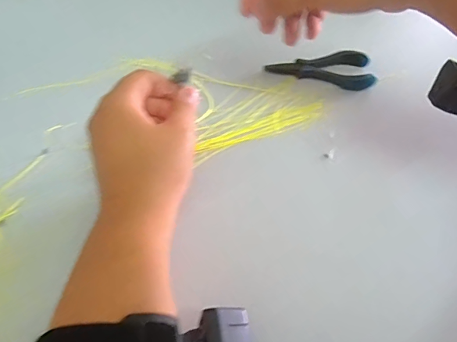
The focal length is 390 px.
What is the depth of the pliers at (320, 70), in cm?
43.6
